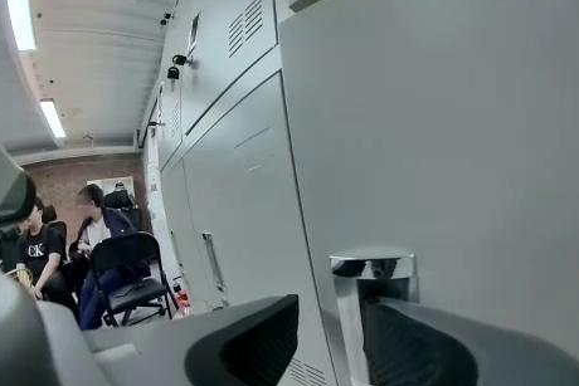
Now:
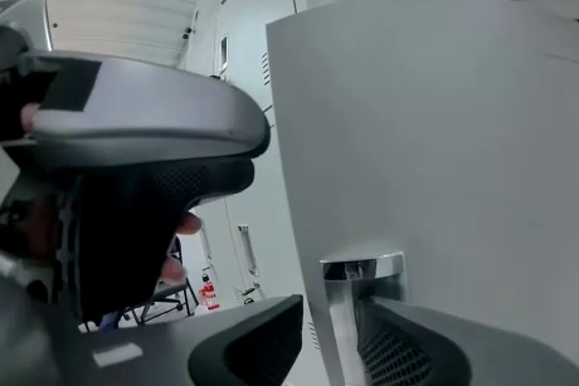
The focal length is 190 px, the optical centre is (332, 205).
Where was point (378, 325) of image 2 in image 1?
on the gripper
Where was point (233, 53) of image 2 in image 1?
[204, 32]
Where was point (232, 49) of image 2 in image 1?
[203, 28]
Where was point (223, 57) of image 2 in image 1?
[192, 36]
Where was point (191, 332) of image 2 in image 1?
on the gripper
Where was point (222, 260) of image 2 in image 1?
[191, 270]
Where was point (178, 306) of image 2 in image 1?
[160, 310]
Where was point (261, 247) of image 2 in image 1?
[225, 260]
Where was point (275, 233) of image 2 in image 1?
[238, 245]
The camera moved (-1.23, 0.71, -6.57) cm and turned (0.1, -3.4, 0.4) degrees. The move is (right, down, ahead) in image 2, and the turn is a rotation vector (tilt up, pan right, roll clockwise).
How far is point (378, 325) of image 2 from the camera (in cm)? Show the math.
Same point in image 1: it moves with the camera, so can't triangulate
Depth ≈ 8.7 cm
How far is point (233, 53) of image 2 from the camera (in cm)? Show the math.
Same point in image 1: (204, 32)
Lens distortion: too large to triangulate
Depth ≈ 30.5 cm
